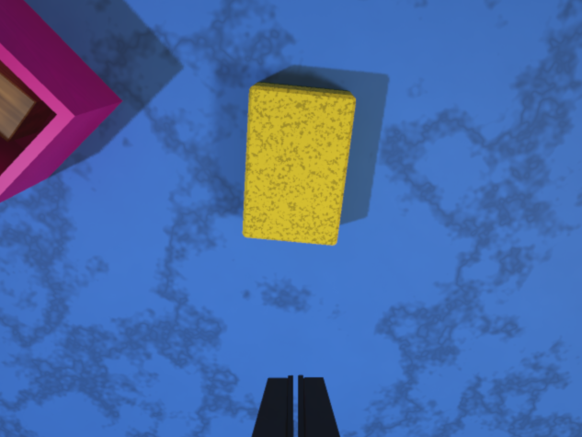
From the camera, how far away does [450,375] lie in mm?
388

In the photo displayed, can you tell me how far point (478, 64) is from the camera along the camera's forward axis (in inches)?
11.67

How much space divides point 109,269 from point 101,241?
2.4 cm

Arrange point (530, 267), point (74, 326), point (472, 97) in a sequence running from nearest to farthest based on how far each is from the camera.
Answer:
point (472, 97) → point (530, 267) → point (74, 326)

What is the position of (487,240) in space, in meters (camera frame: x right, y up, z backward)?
(0.151, -0.017, -0.341)

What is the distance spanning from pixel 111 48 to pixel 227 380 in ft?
0.92

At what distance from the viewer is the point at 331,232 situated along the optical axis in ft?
1.01

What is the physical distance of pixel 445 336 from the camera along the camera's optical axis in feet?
1.23

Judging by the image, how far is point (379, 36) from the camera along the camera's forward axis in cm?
29.3

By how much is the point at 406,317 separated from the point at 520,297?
0.09m

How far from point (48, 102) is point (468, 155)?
26.7cm

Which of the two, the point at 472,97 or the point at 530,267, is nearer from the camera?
the point at 472,97

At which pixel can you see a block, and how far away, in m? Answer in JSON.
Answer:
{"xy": [6, 102], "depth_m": 0.281}

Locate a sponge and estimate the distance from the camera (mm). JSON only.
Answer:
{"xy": [296, 162], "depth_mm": 290}

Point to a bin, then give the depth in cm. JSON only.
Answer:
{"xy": [46, 78], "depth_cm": 25.4}

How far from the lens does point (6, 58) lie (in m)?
0.24

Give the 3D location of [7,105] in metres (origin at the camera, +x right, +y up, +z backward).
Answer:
(-0.172, 0.069, -0.282)

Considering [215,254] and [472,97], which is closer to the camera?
[472,97]

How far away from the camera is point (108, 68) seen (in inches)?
12.11

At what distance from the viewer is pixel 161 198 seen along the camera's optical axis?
33.9cm
